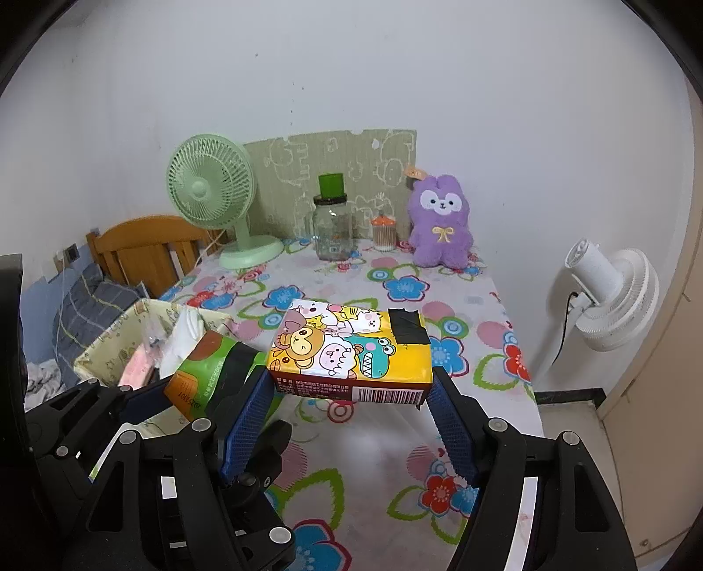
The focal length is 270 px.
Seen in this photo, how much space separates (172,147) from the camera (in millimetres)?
623

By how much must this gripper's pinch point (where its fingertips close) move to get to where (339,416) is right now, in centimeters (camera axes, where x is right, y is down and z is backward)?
(-1.2, 9.0, -14.8)

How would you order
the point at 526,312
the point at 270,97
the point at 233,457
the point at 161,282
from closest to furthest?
the point at 233,457
the point at 270,97
the point at 526,312
the point at 161,282

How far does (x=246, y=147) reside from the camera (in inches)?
24.01

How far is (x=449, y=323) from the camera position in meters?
0.39

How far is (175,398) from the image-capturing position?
0.13 m

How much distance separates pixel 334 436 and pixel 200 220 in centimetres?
50.9

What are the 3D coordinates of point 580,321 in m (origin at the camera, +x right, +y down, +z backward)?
(0.594, 0.052, -0.505)

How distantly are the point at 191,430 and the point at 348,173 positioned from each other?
2.142ft

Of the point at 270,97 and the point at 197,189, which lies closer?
the point at 197,189

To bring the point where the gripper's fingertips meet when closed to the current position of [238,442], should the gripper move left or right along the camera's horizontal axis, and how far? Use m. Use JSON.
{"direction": "left", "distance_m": 0.036}

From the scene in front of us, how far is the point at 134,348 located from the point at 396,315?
0.39 metres

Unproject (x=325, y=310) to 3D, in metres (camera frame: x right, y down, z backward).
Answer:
(-0.013, 0.005, -0.142)

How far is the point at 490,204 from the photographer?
0.58 meters

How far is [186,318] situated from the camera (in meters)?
0.27

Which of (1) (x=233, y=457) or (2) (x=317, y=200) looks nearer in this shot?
(1) (x=233, y=457)

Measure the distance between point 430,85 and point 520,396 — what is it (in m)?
0.63

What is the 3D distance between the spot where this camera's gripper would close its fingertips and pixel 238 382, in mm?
61

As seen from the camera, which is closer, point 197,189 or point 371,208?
point 197,189

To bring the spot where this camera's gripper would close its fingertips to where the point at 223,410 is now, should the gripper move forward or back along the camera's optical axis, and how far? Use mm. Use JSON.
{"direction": "back", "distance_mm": 48}

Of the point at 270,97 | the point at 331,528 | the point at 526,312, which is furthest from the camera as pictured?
the point at 526,312

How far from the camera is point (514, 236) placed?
1.983 feet

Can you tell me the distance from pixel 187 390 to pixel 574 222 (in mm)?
859

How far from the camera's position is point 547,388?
0.90 metres

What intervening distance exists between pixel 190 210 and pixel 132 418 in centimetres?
51.3

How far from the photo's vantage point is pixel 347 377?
10.8cm

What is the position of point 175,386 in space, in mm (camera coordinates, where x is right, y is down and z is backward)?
(-102, 50, -130)
